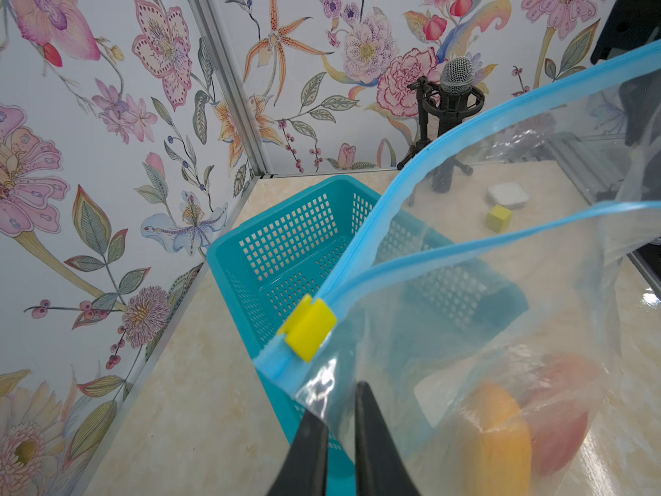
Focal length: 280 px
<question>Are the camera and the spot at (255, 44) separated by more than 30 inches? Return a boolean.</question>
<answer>false</answer>
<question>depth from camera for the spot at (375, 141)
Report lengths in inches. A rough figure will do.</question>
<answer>~28 inches</answer>
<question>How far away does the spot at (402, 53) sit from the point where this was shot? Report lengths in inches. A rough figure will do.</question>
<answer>~23 inches</answer>
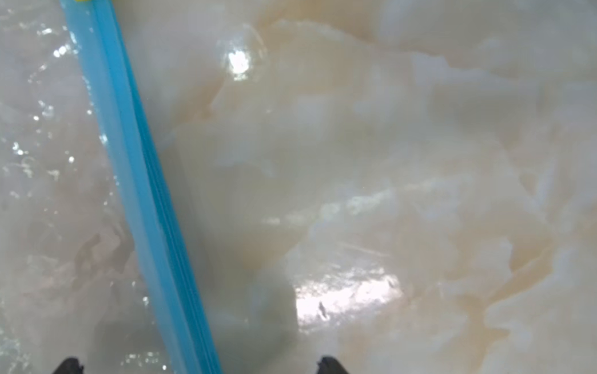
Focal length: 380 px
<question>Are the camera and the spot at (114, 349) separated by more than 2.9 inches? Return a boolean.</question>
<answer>true</answer>
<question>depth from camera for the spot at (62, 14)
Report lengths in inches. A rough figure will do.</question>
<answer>~3 inches</answer>
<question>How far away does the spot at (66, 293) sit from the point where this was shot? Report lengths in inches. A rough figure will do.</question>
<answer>~4 inches</answer>
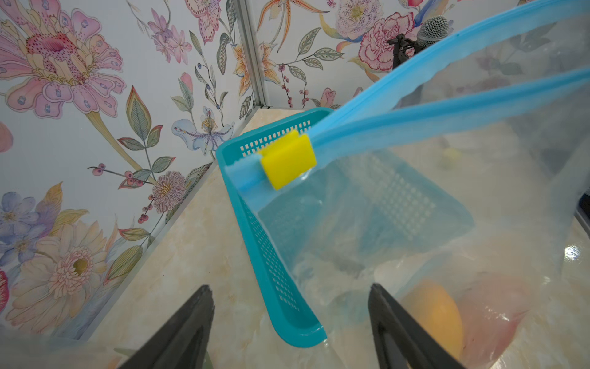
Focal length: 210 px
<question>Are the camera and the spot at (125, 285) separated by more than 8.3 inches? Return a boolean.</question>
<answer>true</answer>
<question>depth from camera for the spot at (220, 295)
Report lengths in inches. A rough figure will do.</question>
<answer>~13 inches</answer>
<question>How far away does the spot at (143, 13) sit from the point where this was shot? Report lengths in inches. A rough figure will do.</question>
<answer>~14 inches</answer>
